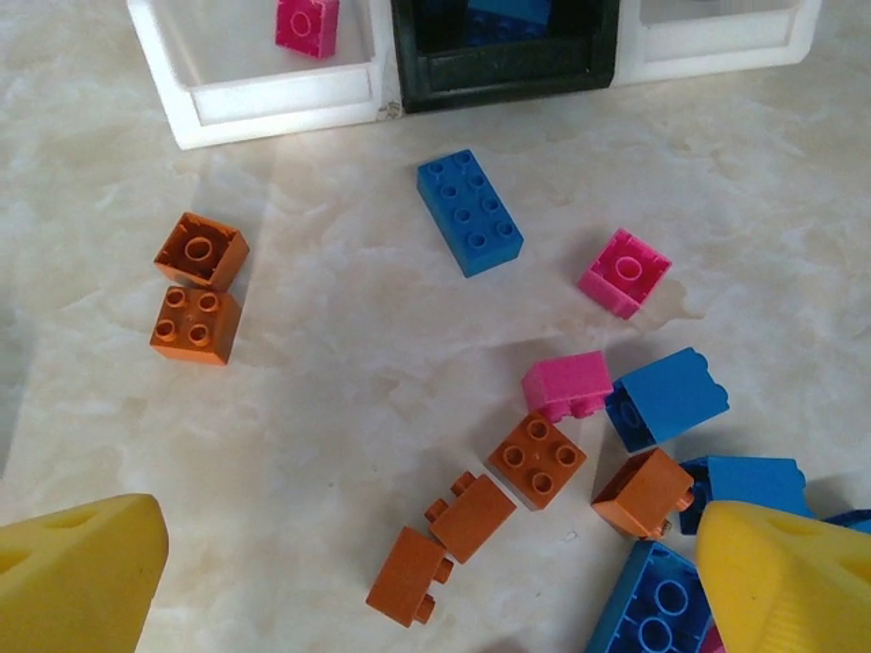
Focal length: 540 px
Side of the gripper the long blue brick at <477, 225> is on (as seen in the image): right
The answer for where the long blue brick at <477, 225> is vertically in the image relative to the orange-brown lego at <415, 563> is up.
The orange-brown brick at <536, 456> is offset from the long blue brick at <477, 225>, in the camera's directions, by 0.022 metres right, 0.109 metres down and 0.042 metres back.
